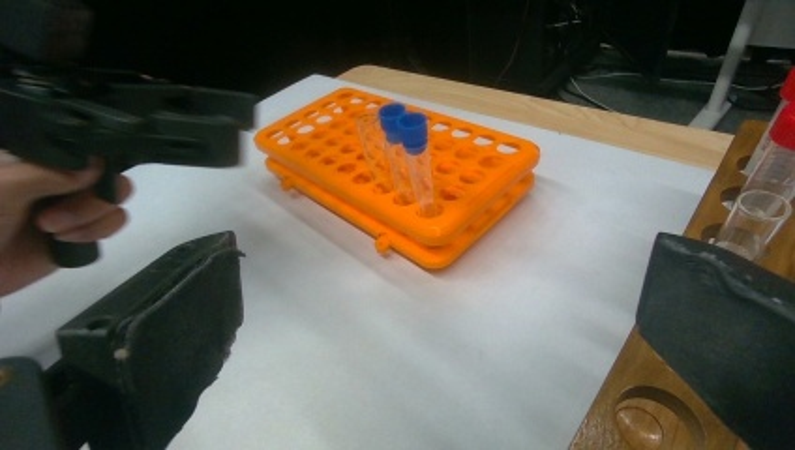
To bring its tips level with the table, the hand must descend fourteen centimetres.
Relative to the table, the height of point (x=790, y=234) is eight centimetres.
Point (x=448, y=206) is five centimetres above the table.
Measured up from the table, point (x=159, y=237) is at zero centimetres.
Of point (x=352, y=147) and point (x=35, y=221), point (x=352, y=147) is lower.
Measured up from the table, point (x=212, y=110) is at twelve centimetres.
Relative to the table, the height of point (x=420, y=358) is zero centimetres.
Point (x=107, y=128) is fifteen centimetres above the table.
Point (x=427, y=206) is six centimetres above the table.
